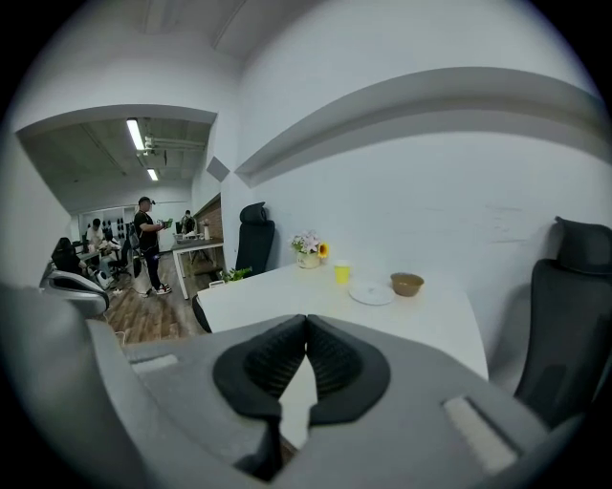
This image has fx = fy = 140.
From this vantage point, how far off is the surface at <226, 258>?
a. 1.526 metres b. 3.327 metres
a
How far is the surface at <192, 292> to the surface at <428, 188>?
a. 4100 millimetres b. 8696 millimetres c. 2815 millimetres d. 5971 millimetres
c
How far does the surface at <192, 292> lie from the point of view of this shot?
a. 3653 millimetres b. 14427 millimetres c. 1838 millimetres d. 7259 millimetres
c
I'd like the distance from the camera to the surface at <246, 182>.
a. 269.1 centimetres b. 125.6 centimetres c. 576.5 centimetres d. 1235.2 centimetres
b
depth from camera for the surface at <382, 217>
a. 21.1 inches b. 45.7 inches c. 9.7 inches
a
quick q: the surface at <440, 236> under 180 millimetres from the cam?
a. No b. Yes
a
